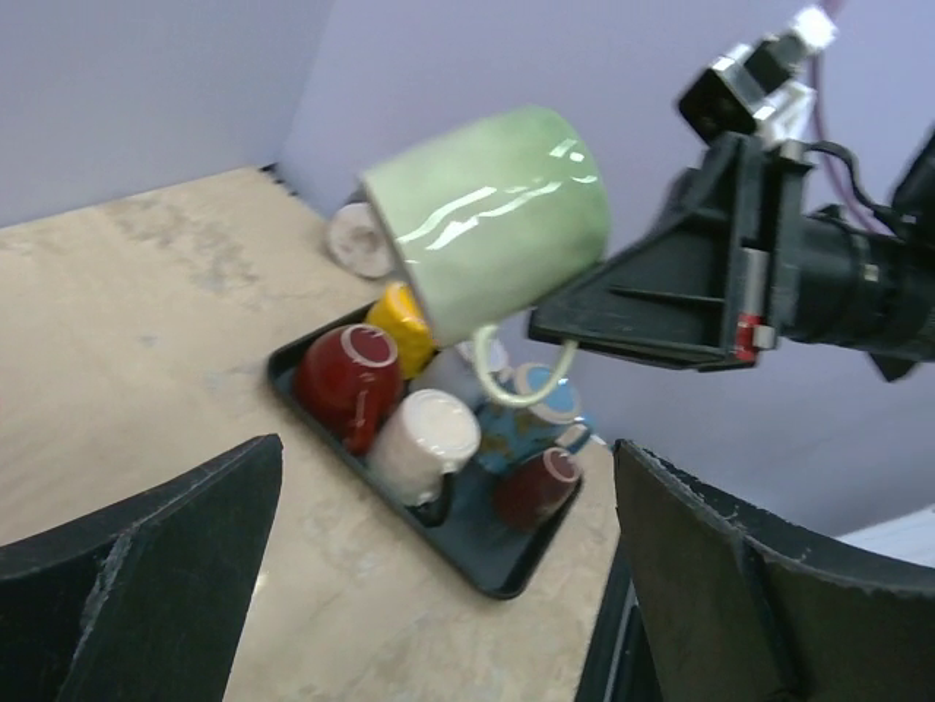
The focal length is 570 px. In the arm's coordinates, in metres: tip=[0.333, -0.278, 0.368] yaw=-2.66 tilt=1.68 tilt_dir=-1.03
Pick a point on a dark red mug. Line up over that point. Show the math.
Dark red mug: at (348, 376)
Spot straight below the gripper: below the image
Error right in the image ≈ 0.018 m
Error up in the image ≈ 0.308 m
Image right, in the arm's axes = (cos(yaw), sin(yaw)) = (cos(-2.66), sin(-2.66)) = (-0.886, -0.463)
Image up, in the arm's axes = (-sin(yaw), cos(yaw)) = (0.463, -0.886)
Move = error right * image right + error up * image up = 0.018 * (-0.886, -0.463) + 0.308 * (0.463, -0.886) = (0.127, -0.281) m
Goal = tip + move = (0.333, -0.278) + (0.127, -0.281) = (0.460, -0.559) m
Length of the move = sqrt(0.127^2 + (-0.281)^2) = 0.308 m
Lined up to begin with (within 0.02 m)? 0.308 >= 0.02, so no
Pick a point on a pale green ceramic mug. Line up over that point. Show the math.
Pale green ceramic mug: at (491, 211)
Spot straight below the gripper: below the image
Error right in the image ≈ 0.006 m
Error up in the image ≈ 0.107 m
Image right, in the arm's axes = (cos(yaw), sin(yaw)) = (cos(-2.66), sin(-2.66)) = (-0.886, -0.463)
Image up, in the arm's axes = (-sin(yaw), cos(yaw)) = (0.463, -0.886)
Move = error right * image right + error up * image up = 0.006 * (-0.886, -0.463) + 0.107 * (0.463, -0.886) = (0.044, -0.098) m
Goal = tip + move = (0.333, -0.278) + (0.044, -0.098) = (0.377, -0.376) m
Length of the move = sqrt(0.044^2 + (-0.098)^2) = 0.107 m
Lined up to begin with (within 0.02 m)? 0.107 >= 0.02, so no
